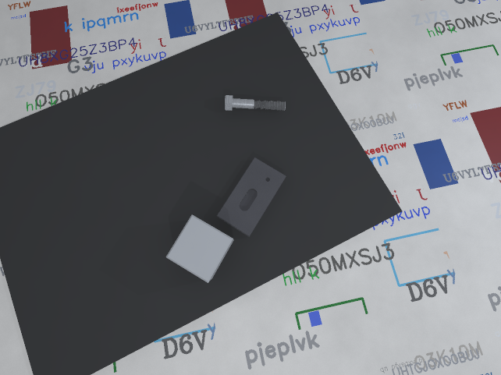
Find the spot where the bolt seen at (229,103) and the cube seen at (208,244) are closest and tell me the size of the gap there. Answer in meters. 0.119
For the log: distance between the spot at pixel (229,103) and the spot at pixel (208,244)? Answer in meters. 0.149
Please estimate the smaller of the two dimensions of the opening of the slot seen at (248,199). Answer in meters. 0.010
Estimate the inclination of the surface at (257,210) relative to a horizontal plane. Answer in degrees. 0
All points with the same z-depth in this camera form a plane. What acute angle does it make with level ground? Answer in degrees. 12
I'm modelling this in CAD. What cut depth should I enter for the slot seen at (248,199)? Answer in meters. 0.006
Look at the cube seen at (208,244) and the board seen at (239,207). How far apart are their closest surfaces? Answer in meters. 0.011
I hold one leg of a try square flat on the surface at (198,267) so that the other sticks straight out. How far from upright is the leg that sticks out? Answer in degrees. 0
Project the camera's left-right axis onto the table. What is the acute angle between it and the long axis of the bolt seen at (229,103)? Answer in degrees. 3
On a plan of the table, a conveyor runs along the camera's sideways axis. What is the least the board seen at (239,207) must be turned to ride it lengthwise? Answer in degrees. 58
